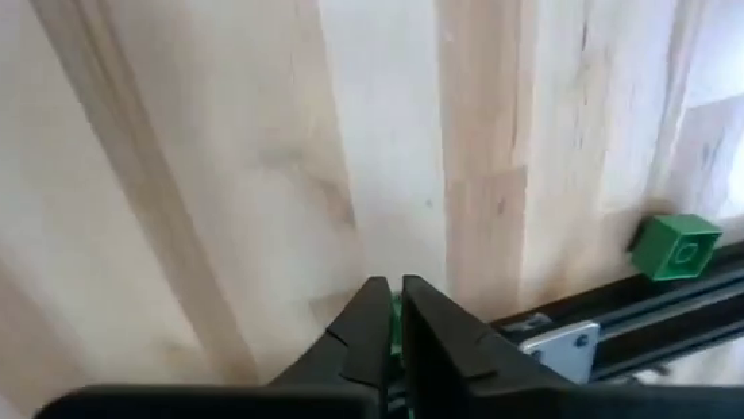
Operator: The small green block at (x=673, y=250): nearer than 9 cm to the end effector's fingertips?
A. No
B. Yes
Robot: A. No
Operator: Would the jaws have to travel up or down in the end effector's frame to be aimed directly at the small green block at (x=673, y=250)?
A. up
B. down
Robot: B. down
